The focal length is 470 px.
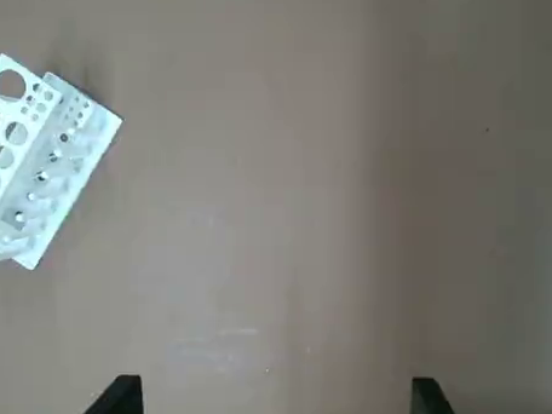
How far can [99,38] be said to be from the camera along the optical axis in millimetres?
564

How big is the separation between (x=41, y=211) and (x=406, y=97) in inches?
17.79

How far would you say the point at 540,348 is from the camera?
1.848ft

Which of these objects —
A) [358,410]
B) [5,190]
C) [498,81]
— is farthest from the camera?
[358,410]

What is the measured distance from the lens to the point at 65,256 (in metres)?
0.591

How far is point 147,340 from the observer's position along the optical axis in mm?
595

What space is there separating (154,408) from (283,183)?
336 millimetres

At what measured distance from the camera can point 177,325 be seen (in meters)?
0.590

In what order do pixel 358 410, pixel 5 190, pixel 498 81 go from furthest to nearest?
pixel 358 410, pixel 498 81, pixel 5 190

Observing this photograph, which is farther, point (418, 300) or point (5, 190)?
point (418, 300)

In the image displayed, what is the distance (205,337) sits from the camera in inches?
23.21

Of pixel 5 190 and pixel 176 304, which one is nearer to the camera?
pixel 5 190

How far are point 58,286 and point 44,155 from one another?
0.164 meters

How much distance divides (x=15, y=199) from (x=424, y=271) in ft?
1.584

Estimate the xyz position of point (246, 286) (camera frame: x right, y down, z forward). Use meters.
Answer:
(-0.036, 0.098, 0.580)

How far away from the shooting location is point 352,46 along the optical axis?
54.5cm

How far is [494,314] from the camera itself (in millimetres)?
563

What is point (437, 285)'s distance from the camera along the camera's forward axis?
564 millimetres

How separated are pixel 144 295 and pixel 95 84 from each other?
25.9 centimetres

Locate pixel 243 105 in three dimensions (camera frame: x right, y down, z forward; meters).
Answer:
(-0.037, -0.118, 0.560)

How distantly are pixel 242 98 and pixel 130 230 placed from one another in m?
0.210

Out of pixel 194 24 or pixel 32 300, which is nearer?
pixel 194 24

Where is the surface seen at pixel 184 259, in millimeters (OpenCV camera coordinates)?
(-111, 65, 582)
